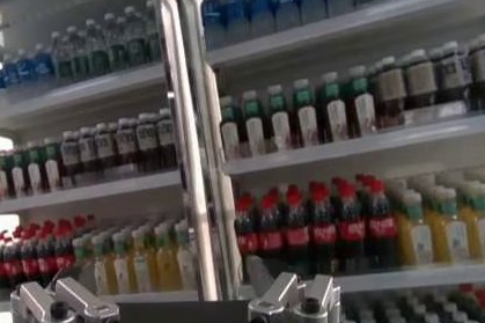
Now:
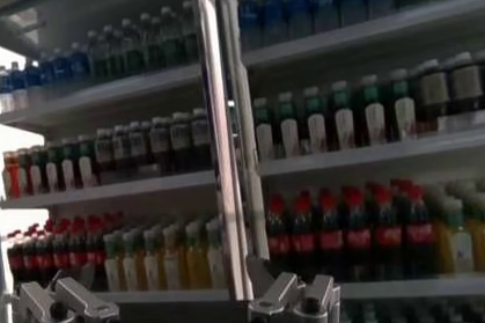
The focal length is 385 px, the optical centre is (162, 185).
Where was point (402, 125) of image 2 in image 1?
[362, 121]
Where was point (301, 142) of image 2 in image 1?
[266, 140]
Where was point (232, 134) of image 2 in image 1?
[197, 134]
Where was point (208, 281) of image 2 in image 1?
[179, 283]
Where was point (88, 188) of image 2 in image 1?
[56, 191]
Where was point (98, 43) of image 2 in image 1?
[63, 44]
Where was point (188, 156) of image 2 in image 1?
[155, 157]
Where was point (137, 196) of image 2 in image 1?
[107, 198]
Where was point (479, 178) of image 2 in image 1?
[439, 172]
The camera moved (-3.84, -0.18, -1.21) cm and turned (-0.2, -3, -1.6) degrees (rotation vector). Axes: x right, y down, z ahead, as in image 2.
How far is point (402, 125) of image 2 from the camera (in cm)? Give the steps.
Match in image 1: (362, 121)
Lens distortion: small
Without the rotation = (362, 121) rotated by (0.2, 3, 1.6) degrees = (390, 124)
Parallax in x = 390 - 402 = -12 px
Pixels from centre = 390 - 162 = 228 px
Depth = (focal length · move right - pixels from centre · move ahead) / parallax = (385 · (-3.84) - 228 · (-1.21)) / (-12) = (-1478.4 - (-275.88)) / (-12) = -1202.52 / (-12) = 100.2 cm
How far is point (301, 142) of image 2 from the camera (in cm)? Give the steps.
Match in image 1: (266, 140)
Lens distortion: small
Without the rotation = (266, 140) rotated by (0.2, 3, 1.6) degrees = (289, 141)
Parallax in x = 289 - 301 = -12 px
Pixels from centre = 289 - 162 = 127 px
Depth = (focal length · move right - pixels from centre · move ahead) / parallax = (385 · (-3.84) - 127 · (-1.21)) / (-12) = (-1478.4 - (-153.67)) / (-12) = -1324.73 / (-12) = 110.4 cm
